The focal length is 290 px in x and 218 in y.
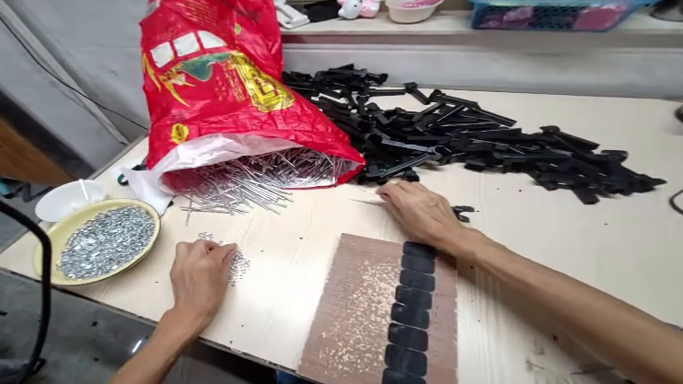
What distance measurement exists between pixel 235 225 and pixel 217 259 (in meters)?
0.12

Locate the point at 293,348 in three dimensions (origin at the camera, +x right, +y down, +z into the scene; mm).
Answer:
(-56, 237, 332)

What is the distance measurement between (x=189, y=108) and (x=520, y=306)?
0.63m

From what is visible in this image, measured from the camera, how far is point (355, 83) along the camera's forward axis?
762 mm

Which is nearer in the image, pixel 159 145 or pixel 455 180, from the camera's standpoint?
pixel 159 145

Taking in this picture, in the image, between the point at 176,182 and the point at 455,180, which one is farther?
the point at 455,180

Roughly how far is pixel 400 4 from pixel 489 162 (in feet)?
1.61

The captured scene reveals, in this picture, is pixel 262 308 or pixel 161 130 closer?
pixel 262 308

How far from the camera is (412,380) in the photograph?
315mm

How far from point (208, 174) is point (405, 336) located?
431mm

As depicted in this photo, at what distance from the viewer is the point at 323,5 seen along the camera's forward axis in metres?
0.69

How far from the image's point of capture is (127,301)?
0.34 meters

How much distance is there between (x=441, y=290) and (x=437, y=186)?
232 millimetres

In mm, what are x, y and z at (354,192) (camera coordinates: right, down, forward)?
(17, 1, 520)

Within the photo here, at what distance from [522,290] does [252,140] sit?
0.40 meters

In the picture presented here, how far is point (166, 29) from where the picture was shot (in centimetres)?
50.2

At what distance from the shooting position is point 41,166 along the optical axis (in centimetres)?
96.2

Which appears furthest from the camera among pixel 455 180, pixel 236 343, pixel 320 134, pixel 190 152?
pixel 455 180

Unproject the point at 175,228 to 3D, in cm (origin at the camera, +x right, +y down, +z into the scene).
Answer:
(-27.2, 8.1, 43.5)

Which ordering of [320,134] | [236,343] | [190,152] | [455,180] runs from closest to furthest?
[236,343], [190,152], [320,134], [455,180]

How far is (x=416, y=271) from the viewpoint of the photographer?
1.322 ft

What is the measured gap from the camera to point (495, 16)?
0.62 meters

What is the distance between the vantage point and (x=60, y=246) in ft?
1.19
